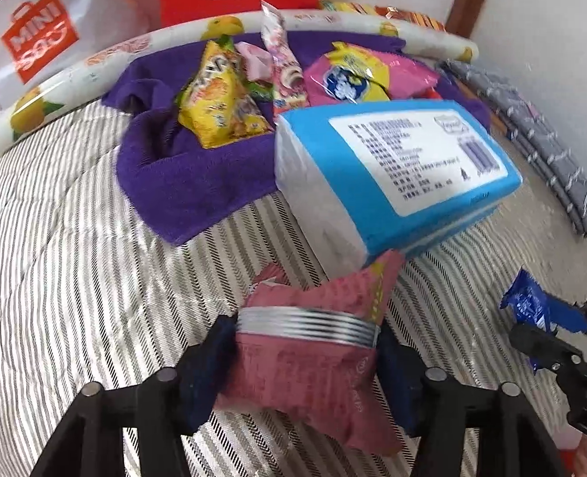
depth reading for point column 462, row 380 - 12.5cm
line length point column 517, row 255 to point column 462, row 380 - 12.6cm
extra depth of point column 294, row 187 over point column 152, row 396 - 8.6cm
closest between point column 97, row 370 and point column 417, row 74 - Point column 97, row 370
depth at point column 181, row 260 - 14.8cm
viewer distance to point column 517, row 255 - 17.5cm
